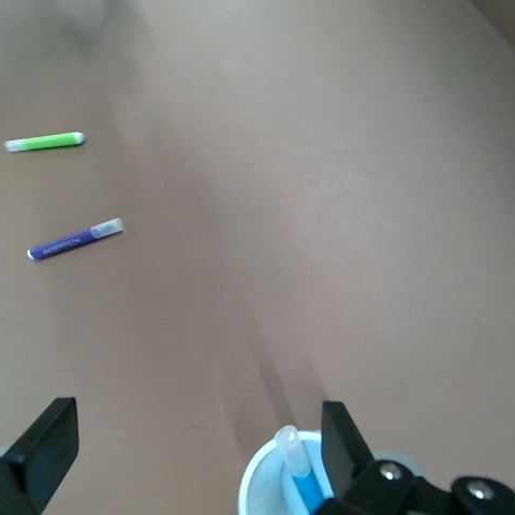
How far forward of the tool tip is the purple marker, along the tool axis? Tell me briefly.
13.4 inches or so.
To center the purple marker on the gripper's axis, what sideways and vertical motion is required? Reply in plain English.
6.8 inches to the left and 1.7 inches up in the gripper's own frame.
